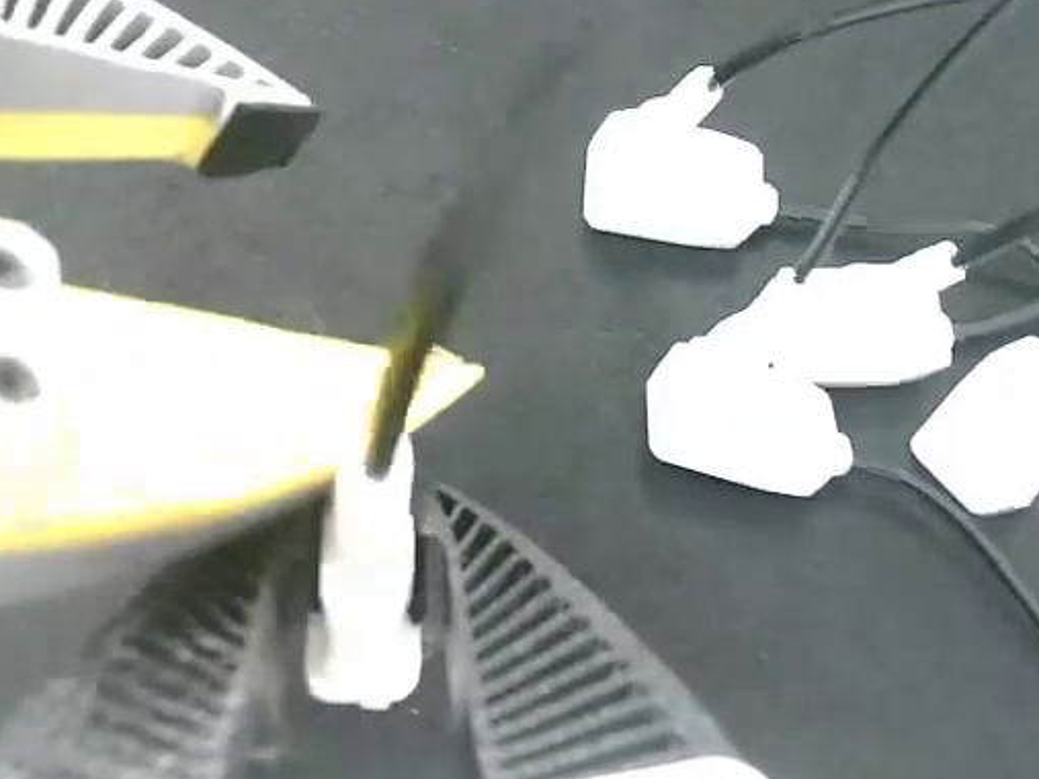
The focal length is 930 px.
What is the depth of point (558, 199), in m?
0.281
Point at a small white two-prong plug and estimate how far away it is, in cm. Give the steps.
Pixel: (363, 613)
Edges: (319, 575), (415, 571)
Size in pixels = √((415 - 319)² + (575 - 571)²) = 96 px
Real size ≈ 1.2 cm
Distance from the camera = focal length · real size / size in pixels = 930 · 1.2 / 96 = 11.6 cm
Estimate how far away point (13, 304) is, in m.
0.071
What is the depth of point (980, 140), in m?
0.310
